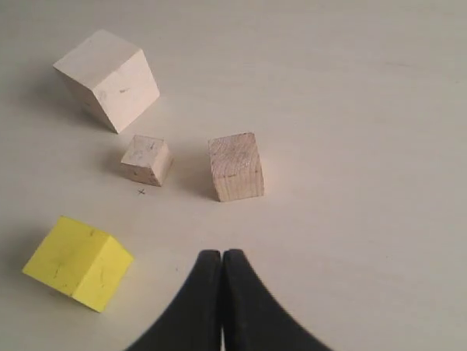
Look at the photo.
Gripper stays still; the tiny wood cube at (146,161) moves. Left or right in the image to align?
right
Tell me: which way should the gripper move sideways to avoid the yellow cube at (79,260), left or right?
right
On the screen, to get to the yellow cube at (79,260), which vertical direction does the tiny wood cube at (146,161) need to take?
down
